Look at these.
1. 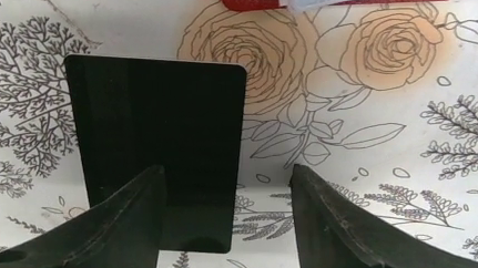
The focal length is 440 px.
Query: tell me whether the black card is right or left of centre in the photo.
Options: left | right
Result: left
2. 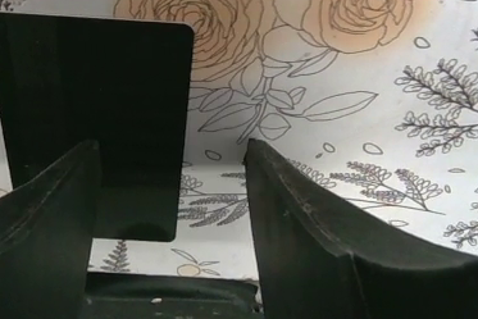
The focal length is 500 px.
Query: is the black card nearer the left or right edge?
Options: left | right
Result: left
